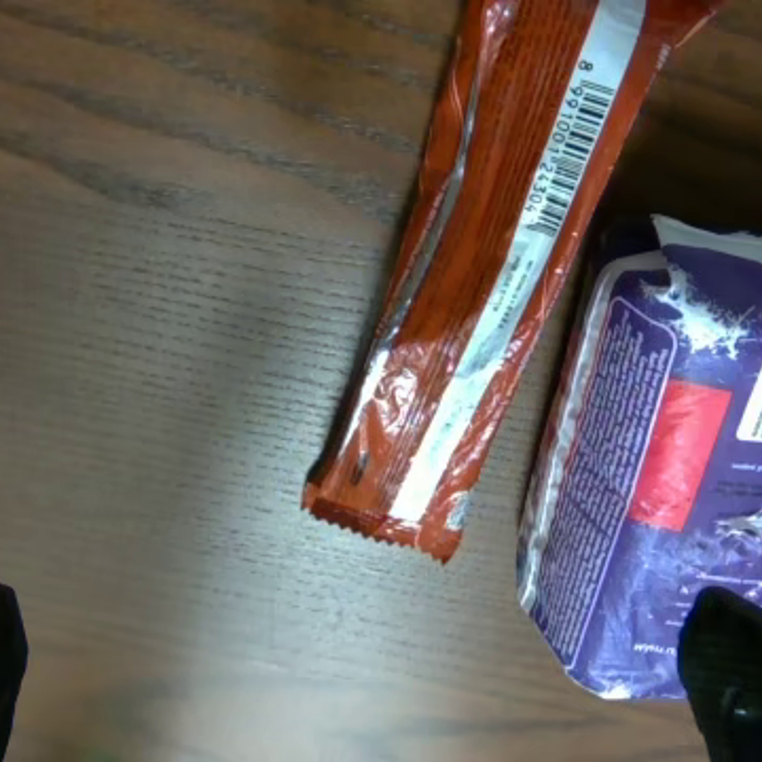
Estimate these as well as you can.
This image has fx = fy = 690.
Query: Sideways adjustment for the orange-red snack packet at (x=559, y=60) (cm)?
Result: 4.2 right
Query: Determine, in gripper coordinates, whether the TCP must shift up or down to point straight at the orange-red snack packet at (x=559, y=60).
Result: up
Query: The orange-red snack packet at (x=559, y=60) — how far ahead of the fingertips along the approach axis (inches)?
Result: 3.1
